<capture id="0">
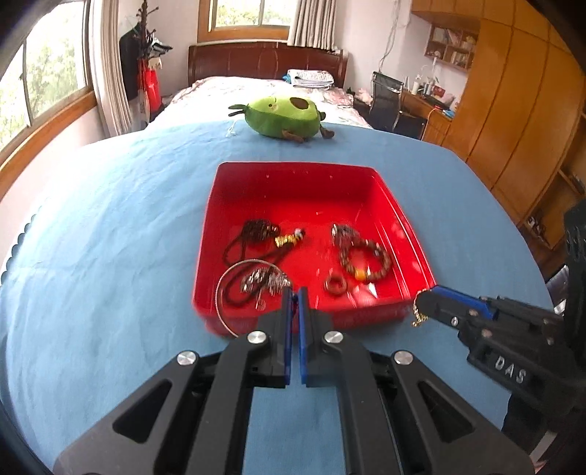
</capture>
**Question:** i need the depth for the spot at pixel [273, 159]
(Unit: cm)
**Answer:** 43.3 cm

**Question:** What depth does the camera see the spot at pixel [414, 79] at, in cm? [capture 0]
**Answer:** 204.7 cm

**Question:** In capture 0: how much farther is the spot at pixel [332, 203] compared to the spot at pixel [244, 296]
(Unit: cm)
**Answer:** 12.1 cm

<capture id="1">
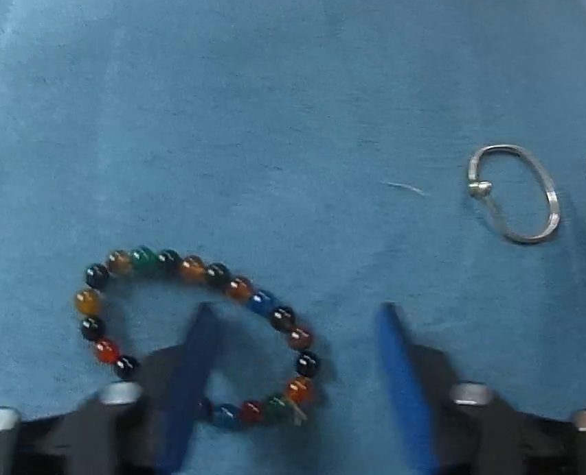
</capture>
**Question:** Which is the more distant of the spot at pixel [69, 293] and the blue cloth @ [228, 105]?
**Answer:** The blue cloth @ [228, 105]

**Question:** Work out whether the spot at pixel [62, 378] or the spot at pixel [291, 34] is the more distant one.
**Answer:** The spot at pixel [291, 34]

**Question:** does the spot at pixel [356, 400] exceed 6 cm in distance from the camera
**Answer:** Yes

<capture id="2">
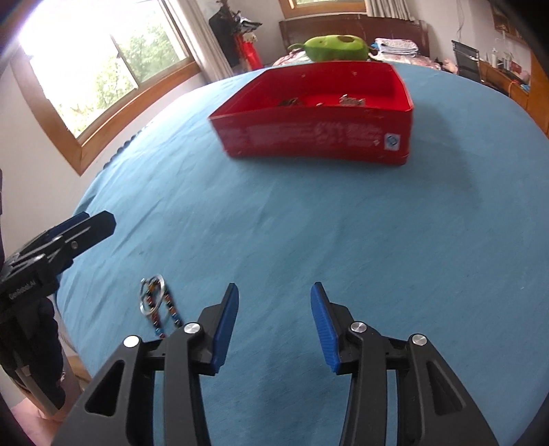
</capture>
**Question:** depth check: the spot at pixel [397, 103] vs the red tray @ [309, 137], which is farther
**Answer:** The spot at pixel [397, 103]

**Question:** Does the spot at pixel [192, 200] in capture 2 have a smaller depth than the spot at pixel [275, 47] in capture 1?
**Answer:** No

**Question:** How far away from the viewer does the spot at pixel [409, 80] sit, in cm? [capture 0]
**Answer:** 209.3 cm

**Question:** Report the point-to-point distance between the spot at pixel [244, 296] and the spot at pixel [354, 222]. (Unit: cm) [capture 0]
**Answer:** 20.5 cm

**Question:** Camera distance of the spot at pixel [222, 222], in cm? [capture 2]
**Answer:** 22.1 cm

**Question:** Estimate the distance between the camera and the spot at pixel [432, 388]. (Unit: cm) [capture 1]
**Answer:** 8.3 cm

